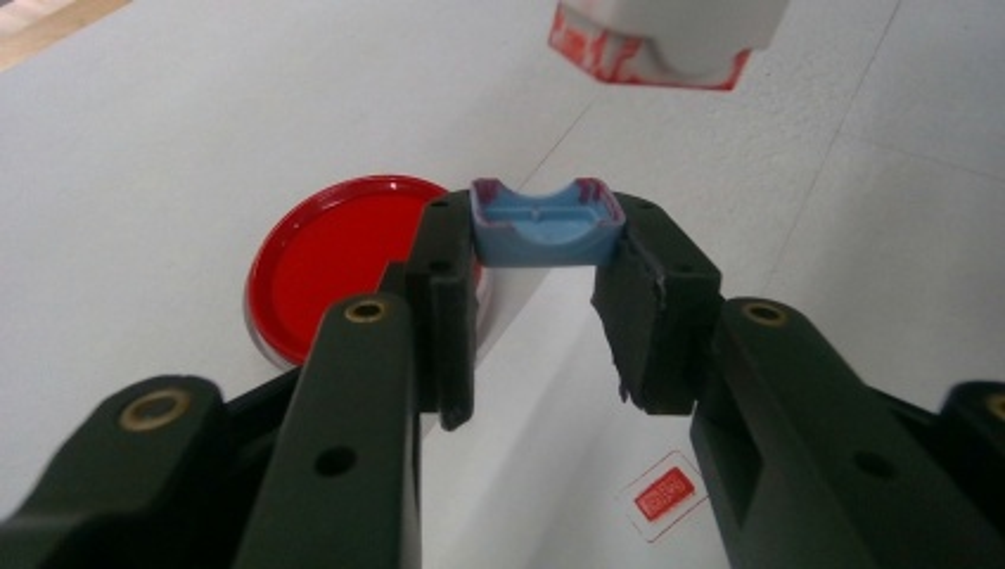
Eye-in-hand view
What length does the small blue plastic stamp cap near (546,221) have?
23 mm
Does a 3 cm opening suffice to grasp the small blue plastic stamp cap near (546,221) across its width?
yes
